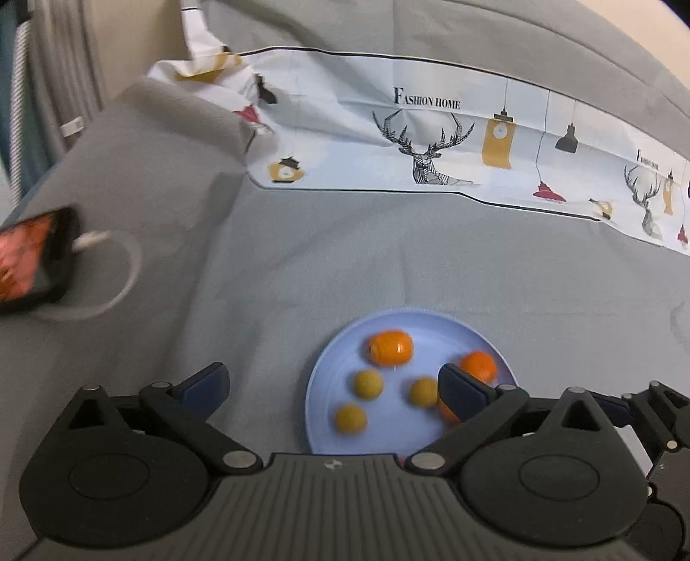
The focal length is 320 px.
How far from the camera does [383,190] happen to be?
0.466 m

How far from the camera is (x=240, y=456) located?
6.1cm

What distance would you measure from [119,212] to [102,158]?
6.7 centimetres

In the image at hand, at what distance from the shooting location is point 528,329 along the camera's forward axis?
12.85 inches

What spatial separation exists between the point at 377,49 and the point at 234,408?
1.742ft

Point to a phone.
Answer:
(35, 255)

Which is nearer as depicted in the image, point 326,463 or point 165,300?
point 326,463

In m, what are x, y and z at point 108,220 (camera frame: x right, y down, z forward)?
(-0.164, -0.049, 0.185)

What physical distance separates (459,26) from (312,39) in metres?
0.248

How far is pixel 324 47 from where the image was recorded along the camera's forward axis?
403 mm

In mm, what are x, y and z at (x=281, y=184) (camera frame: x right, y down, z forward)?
(-82, -156, 462)

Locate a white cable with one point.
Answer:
[136, 267]

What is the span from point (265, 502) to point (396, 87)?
56.1 cm

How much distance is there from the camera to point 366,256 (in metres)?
0.379

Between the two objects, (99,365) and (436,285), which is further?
(436,285)

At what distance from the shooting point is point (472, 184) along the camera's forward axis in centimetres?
48.9

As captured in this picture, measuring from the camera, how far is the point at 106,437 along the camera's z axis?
5.6 centimetres

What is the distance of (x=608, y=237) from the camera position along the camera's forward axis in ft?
1.444

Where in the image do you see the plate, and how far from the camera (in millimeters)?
(328, 371), 267 millimeters
